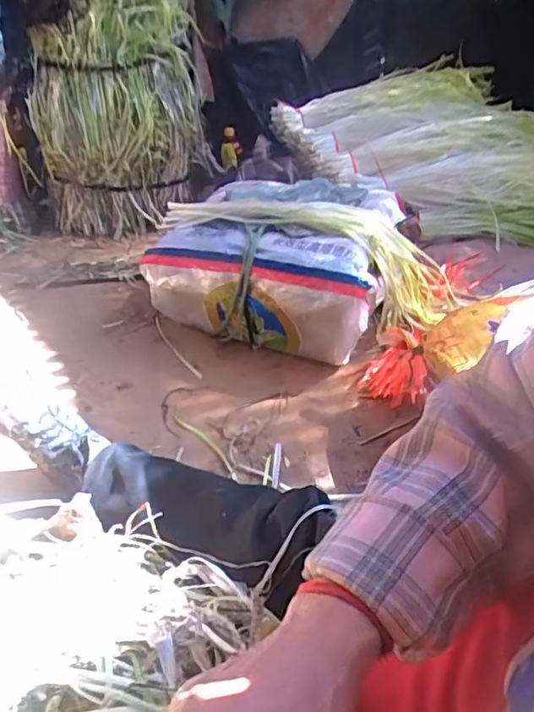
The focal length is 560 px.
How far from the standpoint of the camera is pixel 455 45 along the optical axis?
180.4 cm

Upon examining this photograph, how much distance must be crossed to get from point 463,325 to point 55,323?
2.642ft

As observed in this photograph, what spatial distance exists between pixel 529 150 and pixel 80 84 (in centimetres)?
117.4

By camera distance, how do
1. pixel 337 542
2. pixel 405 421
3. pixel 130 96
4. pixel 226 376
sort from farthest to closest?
pixel 130 96 → pixel 226 376 → pixel 405 421 → pixel 337 542

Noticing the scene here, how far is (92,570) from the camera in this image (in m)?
0.591

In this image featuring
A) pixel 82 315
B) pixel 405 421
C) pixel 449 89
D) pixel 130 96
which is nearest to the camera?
pixel 405 421

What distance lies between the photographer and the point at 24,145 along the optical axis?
1.499 metres

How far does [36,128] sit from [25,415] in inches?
42.85

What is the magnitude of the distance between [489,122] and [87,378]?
1247 millimetres

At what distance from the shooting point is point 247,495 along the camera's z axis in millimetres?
592

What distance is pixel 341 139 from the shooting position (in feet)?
5.222

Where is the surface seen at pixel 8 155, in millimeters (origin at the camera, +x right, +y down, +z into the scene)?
(-682, -529, 1486)

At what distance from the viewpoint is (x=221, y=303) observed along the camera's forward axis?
40.05 inches

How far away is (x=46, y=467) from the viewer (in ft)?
2.350

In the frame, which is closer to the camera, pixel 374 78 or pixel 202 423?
pixel 202 423

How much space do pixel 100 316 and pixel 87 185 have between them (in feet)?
1.666

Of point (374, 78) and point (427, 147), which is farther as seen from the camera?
point (374, 78)

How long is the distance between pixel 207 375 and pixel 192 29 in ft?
3.728

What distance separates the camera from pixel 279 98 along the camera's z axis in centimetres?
173.0

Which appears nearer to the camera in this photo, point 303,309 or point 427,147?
point 303,309

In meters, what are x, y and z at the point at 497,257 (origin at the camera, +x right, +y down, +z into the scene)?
(0.518, -0.221, 1.269)

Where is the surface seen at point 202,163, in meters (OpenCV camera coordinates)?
(-0.187, -0.555, 1.629)

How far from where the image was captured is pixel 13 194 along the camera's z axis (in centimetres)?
152.4
